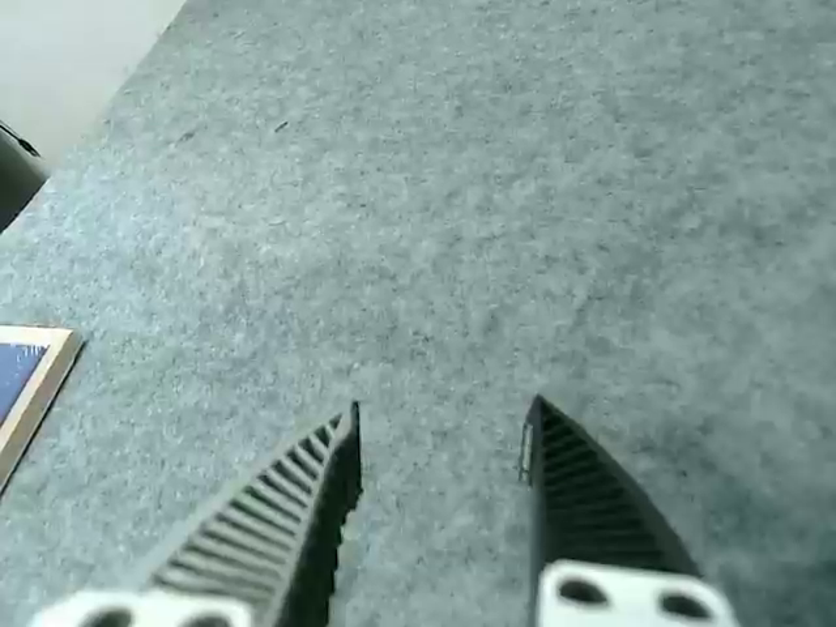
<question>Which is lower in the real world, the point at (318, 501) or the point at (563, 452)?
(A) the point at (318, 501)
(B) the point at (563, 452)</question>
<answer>(B) the point at (563, 452)</answer>
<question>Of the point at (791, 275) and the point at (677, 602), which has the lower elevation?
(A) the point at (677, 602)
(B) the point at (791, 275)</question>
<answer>(B) the point at (791, 275)</answer>
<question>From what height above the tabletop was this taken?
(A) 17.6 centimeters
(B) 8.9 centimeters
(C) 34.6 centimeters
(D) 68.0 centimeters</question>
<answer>(A) 17.6 centimeters</answer>
